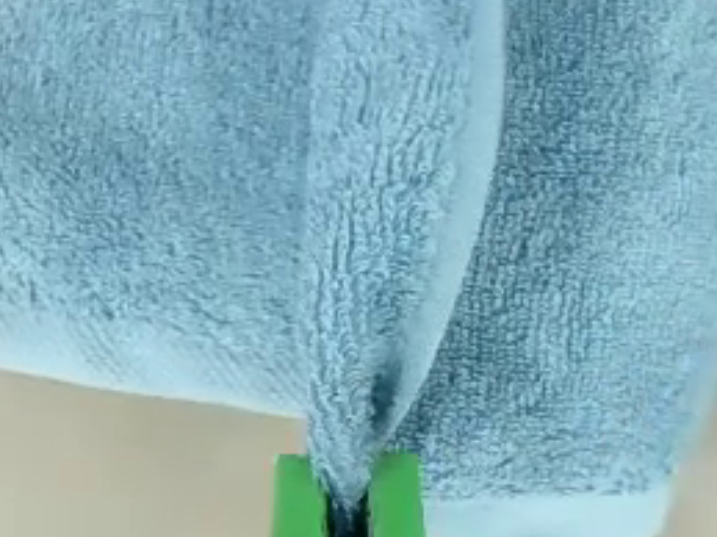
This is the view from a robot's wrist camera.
[request] How far away does point [244, 447] sit from the point where this was shot? Use inches. Number only.
[reply] 9.6
[request] What's the distance to point [665, 23] from the camera position? Use inches. Number only.
[reply] 7.7
[request] Does point [244, 488] appear deeper in the image than point [535, 26]?
[reply] yep
[request] How far away from the viewer does point [6, 217] sit? Use inches. Number only.
[reply] 8.7
[request] Not the pixel distance, the real one: how far is point [244, 447] from point [665, 23]? Use inches. Number only.
[reply] 5.5
[request] What's the depth of point [289, 62] in this frame? Use inches. Number only.
[reply] 8.2
[request] how far away is point [161, 114] from the camera in this shot
Use inches. Number only.
[reply] 8.4
